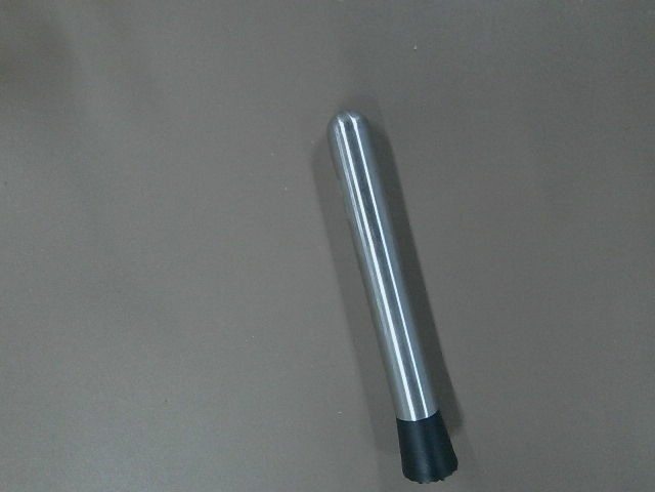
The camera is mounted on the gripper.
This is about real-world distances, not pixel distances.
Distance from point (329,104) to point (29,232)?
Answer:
18.4 cm.
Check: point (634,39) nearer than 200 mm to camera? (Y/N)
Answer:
N.
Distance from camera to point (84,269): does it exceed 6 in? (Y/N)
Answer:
Y.
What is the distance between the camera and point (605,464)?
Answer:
29.7 cm.
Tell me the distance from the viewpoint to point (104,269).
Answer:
27.1 cm.
